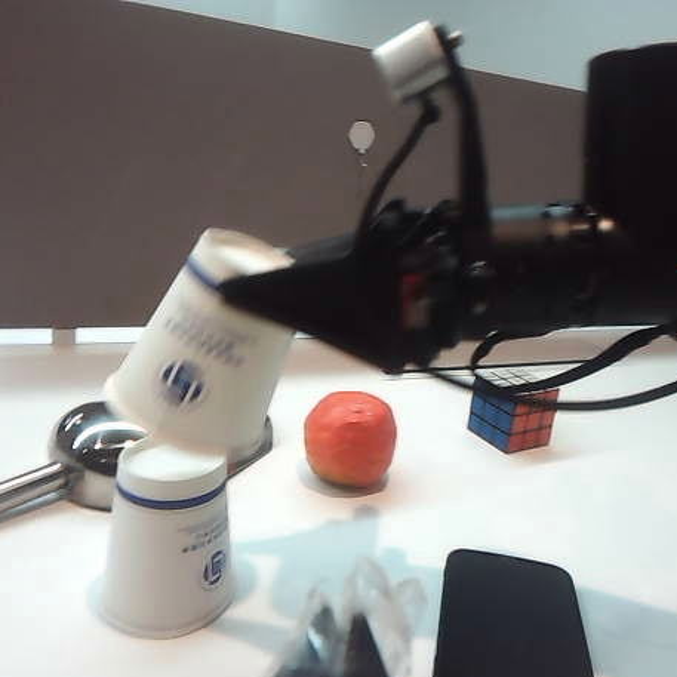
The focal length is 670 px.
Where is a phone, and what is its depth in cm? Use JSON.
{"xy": [511, 636], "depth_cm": 36.7}
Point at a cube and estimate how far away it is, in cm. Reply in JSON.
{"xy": [511, 425], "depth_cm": 59.9}
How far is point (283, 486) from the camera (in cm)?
50.7
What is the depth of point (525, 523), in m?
0.498
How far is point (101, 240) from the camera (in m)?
0.694
